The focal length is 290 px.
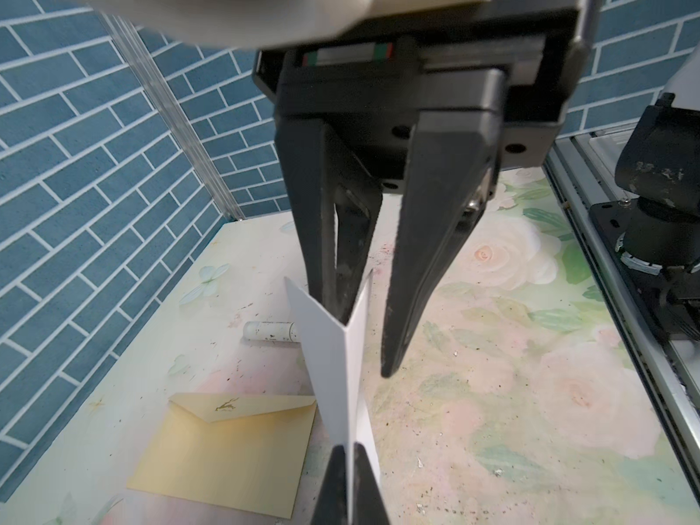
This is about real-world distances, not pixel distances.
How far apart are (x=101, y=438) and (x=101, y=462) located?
0.125ft

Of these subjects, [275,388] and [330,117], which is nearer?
[330,117]

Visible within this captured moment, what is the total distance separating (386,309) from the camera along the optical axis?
0.318 ft

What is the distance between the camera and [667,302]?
0.285 m

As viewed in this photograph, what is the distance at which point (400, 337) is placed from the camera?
9.8 centimetres

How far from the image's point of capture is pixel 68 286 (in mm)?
469

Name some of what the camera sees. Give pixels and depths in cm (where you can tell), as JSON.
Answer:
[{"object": "letter", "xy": [337, 363]}, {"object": "white glue stick", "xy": [271, 330], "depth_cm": 40.3}]

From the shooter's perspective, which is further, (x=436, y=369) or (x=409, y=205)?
(x=436, y=369)

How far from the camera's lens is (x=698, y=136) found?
236mm

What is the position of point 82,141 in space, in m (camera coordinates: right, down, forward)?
(-0.457, -0.192, 0.515)

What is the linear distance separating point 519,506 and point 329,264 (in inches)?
9.75

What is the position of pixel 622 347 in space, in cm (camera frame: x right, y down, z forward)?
(26.0, 7.6, 27.8)

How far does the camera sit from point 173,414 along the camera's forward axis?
0.378 metres

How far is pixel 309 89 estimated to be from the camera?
0.098m

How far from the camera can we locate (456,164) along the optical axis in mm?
80

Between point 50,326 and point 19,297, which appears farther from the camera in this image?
point 50,326

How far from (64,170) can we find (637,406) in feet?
2.584

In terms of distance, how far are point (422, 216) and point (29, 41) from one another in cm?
70.2
